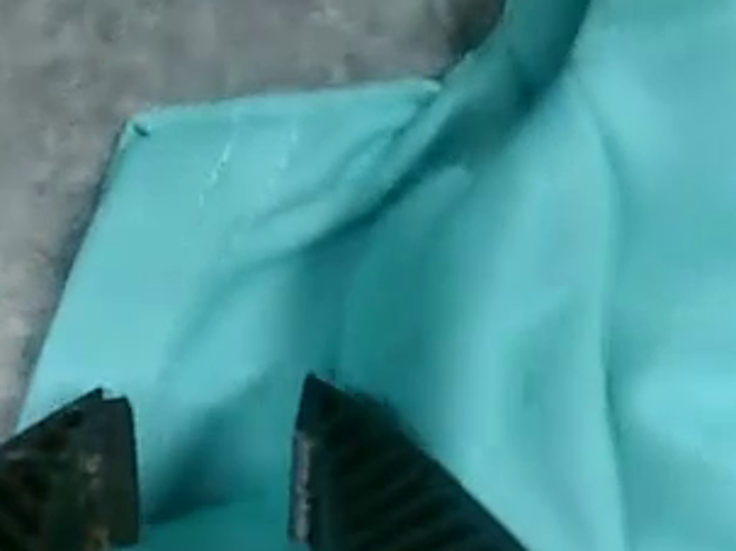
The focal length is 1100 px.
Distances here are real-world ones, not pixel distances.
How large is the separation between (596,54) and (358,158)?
0.086 ft

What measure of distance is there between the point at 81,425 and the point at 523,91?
59 mm

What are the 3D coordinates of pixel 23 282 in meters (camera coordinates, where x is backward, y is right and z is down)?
(-0.121, -0.039, 0.001)

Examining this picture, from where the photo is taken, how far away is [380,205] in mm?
123

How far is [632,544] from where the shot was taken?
14.4 centimetres

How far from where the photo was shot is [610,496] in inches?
5.49

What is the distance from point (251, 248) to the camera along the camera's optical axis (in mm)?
121

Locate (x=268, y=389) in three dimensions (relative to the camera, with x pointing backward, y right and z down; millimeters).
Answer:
(-128, -12, 13)

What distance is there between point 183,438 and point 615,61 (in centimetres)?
6.3

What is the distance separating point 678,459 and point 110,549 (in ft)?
0.225

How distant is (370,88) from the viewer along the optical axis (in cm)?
11.9

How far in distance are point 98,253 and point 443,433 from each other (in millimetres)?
44

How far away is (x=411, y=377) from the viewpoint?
0.418 ft

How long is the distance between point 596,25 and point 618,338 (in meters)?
0.037

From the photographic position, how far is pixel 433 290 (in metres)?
0.124

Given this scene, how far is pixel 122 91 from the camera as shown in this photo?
11.5 cm

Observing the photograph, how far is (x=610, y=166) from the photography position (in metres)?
0.124

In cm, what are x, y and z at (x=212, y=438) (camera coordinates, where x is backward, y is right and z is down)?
(-12.9, -1.8, 1.9)
